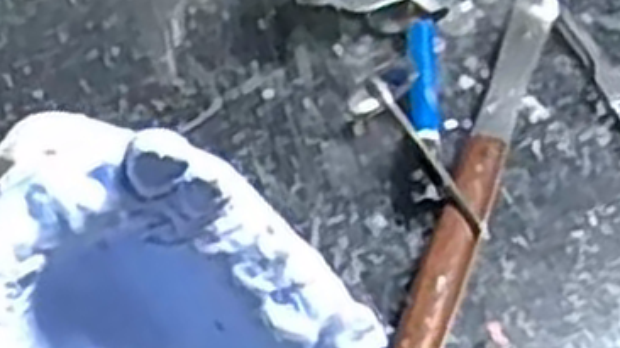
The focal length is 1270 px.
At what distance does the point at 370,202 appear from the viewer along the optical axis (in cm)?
31.4

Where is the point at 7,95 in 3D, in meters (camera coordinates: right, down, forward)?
(-0.079, -0.020, 0.327)

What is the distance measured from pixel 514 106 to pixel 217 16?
8.3 centimetres

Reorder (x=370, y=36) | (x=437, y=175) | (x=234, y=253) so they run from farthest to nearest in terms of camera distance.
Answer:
(x=370, y=36) → (x=437, y=175) → (x=234, y=253)

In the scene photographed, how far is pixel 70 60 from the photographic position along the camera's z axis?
0.335m

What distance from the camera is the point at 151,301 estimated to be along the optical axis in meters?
0.189

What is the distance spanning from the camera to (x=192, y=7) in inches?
13.58

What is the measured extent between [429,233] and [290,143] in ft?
0.141

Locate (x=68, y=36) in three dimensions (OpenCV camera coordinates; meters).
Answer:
(-0.065, -0.037, 0.339)

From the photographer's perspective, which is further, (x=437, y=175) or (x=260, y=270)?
(x=437, y=175)

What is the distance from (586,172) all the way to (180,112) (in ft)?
0.340

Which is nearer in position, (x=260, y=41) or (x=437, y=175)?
(x=437, y=175)

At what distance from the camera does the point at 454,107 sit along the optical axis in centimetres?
32.8

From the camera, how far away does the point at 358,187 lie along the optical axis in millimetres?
317

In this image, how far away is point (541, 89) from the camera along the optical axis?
0.330 meters

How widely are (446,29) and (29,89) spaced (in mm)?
112

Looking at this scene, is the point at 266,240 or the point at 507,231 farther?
the point at 507,231

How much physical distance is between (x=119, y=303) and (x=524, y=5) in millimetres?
187

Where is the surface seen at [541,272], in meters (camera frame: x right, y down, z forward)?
(0.055, 0.024, 0.305)

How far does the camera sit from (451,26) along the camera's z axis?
0.341 metres

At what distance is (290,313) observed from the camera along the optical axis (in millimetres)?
183

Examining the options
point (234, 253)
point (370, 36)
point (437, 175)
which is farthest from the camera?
point (370, 36)
